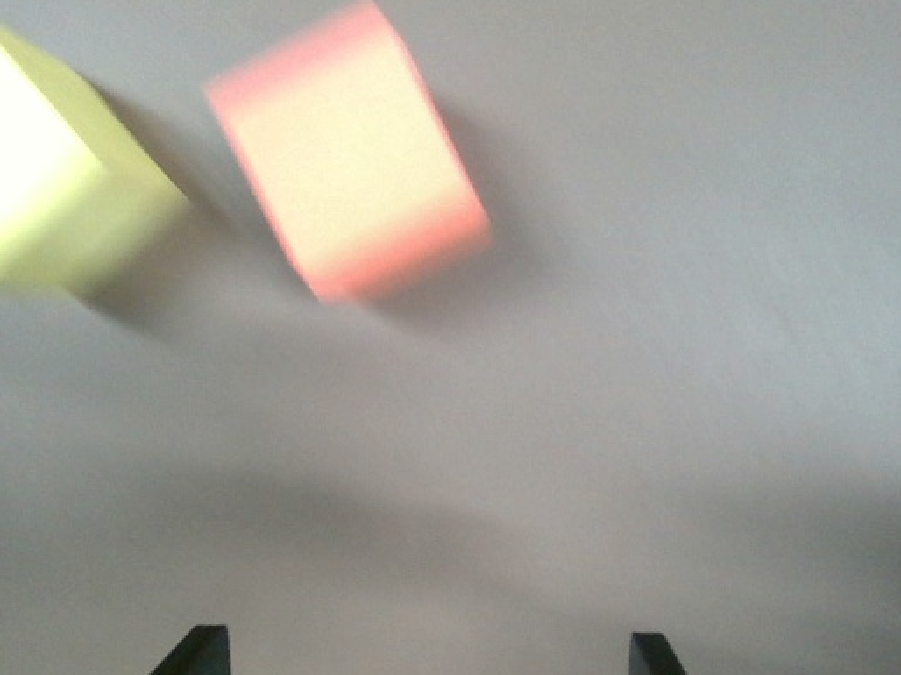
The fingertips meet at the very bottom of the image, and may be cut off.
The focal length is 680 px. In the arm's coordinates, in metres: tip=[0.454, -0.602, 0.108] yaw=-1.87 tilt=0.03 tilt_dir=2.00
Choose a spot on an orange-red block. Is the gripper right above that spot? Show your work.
Orange-red block: pixel (330, 120)
Where the gripper would land: (455, 531)
Error right in the picture ~ -0.031 m
Error up in the picture ~ 0.143 m
Picture right, in the arm's axes = (cos(yaw), sin(yaw)) = (cos(-1.87), sin(-1.87)) = (-0.295, -0.956)
Picture up, in the arm's axes = (-sin(yaw), cos(yaw)) = (0.956, -0.295)
Move = error right * picture right + error up * picture up = -0.031 * (-0.295, -0.956) + 0.143 * (0.956, -0.295) = (0.146, -0.013) m
Target = tip + move = (0.454, -0.602) + (0.146, -0.013) = (0.600, -0.615) m
Length of the move = sqrt(0.146**2 + (-0.013)**2) = 0.147 m
Lined up (within 0.02 m)? 0.147 >= 0.02, so no
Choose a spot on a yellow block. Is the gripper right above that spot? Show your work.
Yellow block: pixel (34, 191)
Where the gripper would land: (455, 531)
Error right in the picture ~ -0.126 m
Error up in the picture ~ 0.127 m
Picture right, in the arm's axes = (cos(yaw), sin(yaw)) = (cos(-1.87), sin(-1.87)) = (-0.295, -0.956)
Picture up, in the arm's axes = (-sin(yaw), cos(yaw)) = (0.956, -0.295)
Move = error right * picture right + error up * picture up = -0.126 * (-0.295, -0.956) + 0.127 * (0.956, -0.295) = (0.159, 0.083) m
Target = tip + move = (0.454, -0.602) + (0.159, 0.083) = (0.613, -0.519) m
Length of the move = sqrt(0.159**2 + 0.083**2) = 0.179 m
Lined up (within 0.02 m)? 0.179 >= 0.02, so no
